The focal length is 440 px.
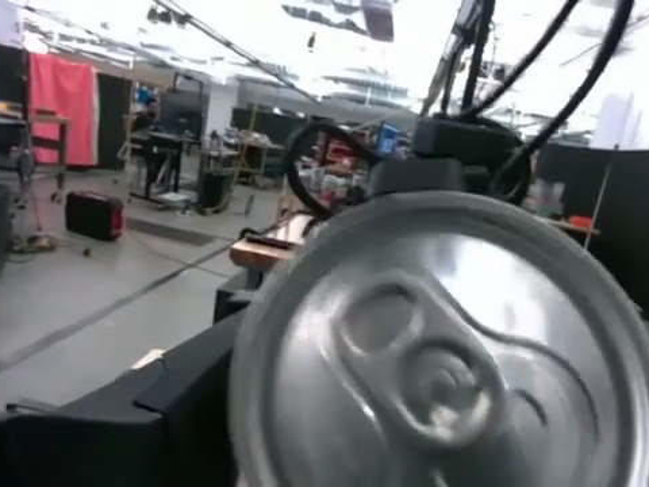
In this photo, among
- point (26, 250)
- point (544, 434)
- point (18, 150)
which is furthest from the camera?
point (18, 150)

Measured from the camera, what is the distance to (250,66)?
199.56 inches

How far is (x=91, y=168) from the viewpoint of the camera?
5.335 meters

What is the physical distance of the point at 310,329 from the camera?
0.063 m

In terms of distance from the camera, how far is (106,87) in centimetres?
515.3

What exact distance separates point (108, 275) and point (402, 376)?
3737 mm

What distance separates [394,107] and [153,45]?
2.774 metres

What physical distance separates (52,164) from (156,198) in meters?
1.156

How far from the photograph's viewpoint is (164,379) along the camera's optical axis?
0.223 feet

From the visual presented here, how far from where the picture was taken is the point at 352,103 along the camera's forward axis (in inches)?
200.34

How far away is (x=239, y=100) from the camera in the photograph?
5.177 m

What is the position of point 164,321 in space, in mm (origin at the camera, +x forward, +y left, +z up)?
(2830, 1003, -491)

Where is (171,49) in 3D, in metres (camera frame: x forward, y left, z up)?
(5.014, 1.701, 2.166)

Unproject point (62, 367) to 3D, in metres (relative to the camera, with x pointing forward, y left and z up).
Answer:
(2.215, 1.273, -0.606)

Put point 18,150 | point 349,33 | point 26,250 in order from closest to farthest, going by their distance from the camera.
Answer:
point 26,250 → point 18,150 → point 349,33

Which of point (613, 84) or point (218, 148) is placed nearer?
point (613, 84)

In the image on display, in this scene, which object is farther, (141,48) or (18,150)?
(141,48)

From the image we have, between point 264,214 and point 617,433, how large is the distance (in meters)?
5.220

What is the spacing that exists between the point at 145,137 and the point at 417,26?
3245 mm

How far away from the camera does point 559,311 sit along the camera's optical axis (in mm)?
59

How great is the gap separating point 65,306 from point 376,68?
3.880 meters

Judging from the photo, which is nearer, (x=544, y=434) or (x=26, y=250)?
(x=544, y=434)

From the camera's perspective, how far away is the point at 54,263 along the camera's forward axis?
3.463 metres
